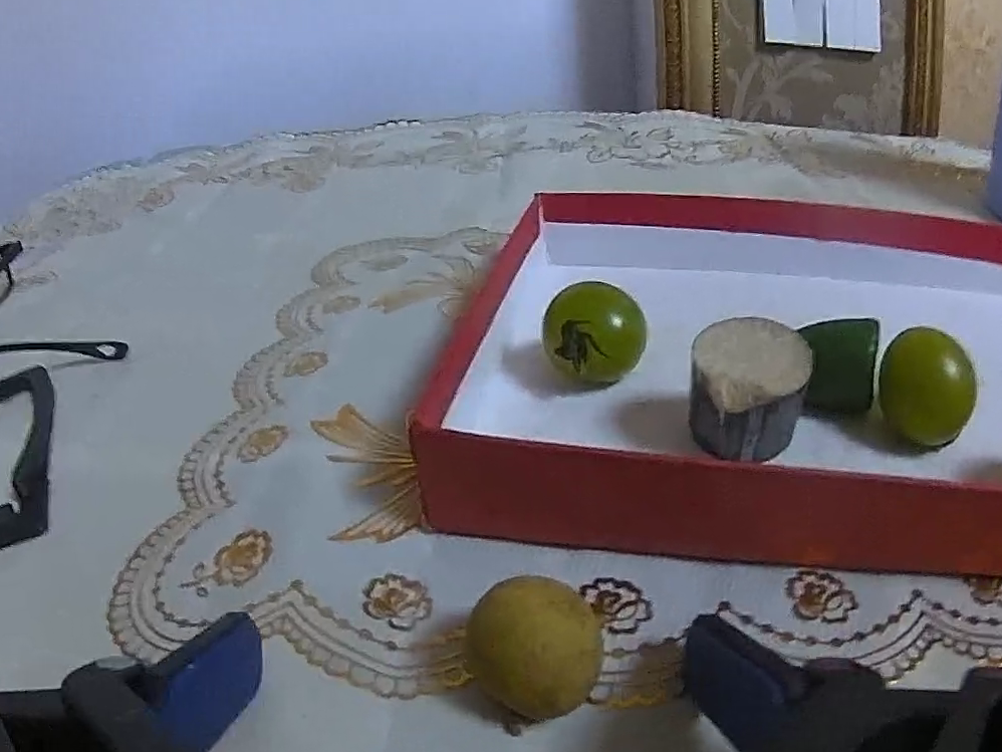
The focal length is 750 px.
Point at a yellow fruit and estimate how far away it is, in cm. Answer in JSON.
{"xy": [533, 646], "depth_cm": 14.1}
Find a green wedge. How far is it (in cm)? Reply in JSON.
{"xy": [842, 364], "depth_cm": 21.0}
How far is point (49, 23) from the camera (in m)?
0.758
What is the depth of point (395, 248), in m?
0.373
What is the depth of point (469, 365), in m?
0.228
